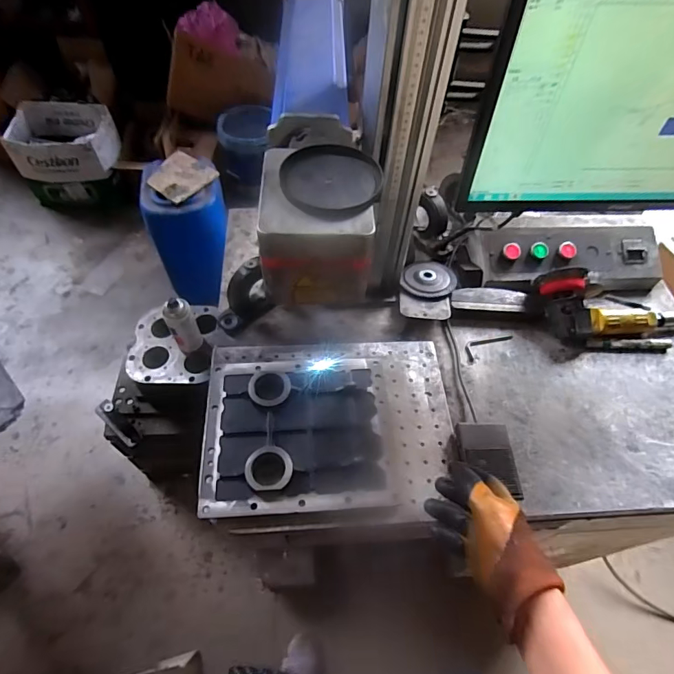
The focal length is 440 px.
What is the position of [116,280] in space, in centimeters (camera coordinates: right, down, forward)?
(-87.6, -22.3, 176.7)

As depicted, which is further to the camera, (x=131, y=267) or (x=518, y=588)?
(x=131, y=267)

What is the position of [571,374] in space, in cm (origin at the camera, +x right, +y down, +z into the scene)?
(36.6, 5.8, 69.3)

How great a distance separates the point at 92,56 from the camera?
6.758 feet

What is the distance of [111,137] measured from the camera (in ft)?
6.261

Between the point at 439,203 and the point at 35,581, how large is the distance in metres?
1.334

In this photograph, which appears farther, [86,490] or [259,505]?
[86,490]

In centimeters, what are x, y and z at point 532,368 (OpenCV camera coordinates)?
(30.4, 5.0, 69.1)

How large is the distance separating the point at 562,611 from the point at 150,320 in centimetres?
101.2

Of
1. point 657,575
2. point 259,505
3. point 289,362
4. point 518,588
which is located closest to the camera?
point 518,588

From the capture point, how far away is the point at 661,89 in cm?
46.7

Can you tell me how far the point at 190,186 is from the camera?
136.8cm

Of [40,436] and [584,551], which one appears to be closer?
[584,551]

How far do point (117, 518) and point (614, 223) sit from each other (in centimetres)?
139.8

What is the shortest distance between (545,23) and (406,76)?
13.3 cm

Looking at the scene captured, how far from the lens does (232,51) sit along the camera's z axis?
1.928 metres

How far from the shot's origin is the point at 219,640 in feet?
3.672

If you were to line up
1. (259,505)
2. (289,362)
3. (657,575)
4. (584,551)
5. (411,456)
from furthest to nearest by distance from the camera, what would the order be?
(657,575)
(584,551)
(289,362)
(411,456)
(259,505)

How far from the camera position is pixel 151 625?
44.11 inches

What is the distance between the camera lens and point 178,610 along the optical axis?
3.748 feet

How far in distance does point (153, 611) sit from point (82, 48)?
2.290 metres

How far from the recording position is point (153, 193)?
136.2cm

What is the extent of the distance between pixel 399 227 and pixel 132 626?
1.170m
